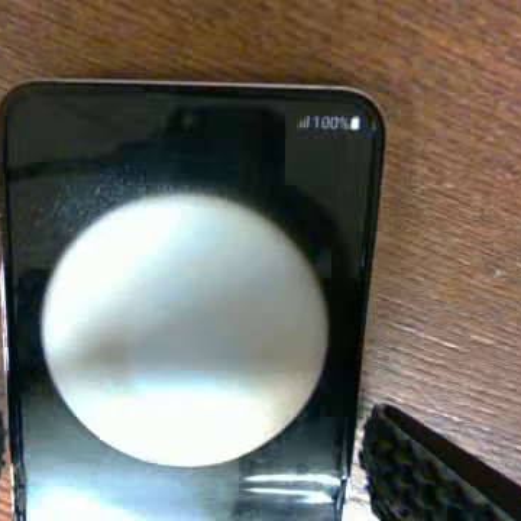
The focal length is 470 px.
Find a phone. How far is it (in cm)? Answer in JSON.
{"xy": [271, 149], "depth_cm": 9.0}
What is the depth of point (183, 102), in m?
0.089
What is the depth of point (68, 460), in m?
0.101
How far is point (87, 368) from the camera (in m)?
0.096
